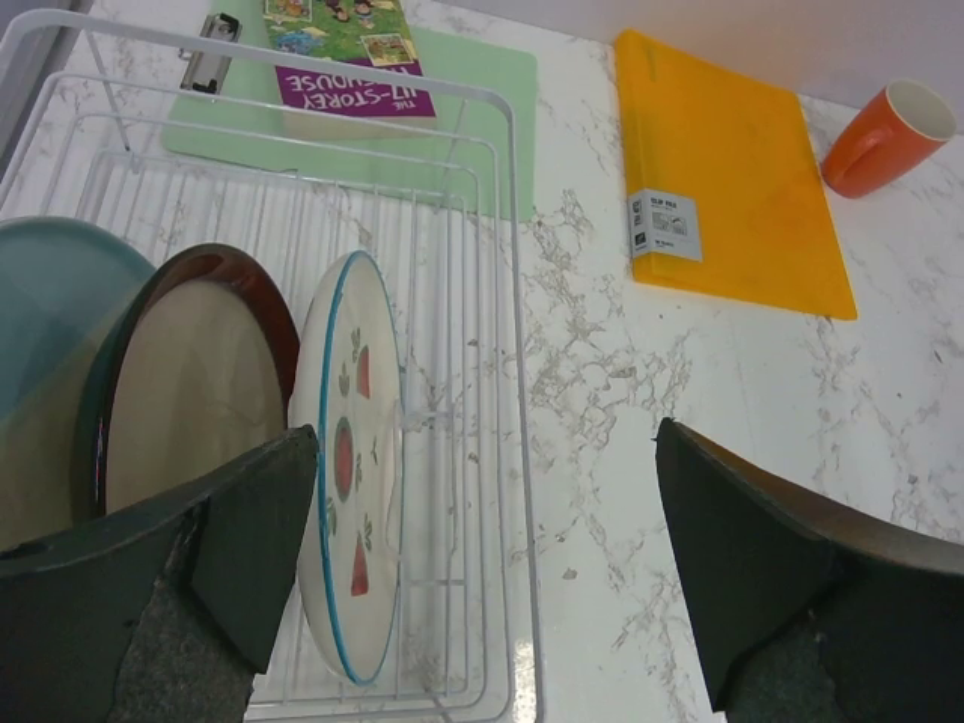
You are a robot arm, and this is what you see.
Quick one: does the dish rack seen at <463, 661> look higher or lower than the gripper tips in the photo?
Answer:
lower
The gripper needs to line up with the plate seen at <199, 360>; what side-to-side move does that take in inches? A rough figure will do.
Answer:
6 inches left
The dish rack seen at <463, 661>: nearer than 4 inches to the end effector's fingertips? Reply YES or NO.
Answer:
NO
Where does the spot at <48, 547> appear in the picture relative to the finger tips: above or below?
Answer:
below
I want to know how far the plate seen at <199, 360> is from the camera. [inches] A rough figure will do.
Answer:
12 inches
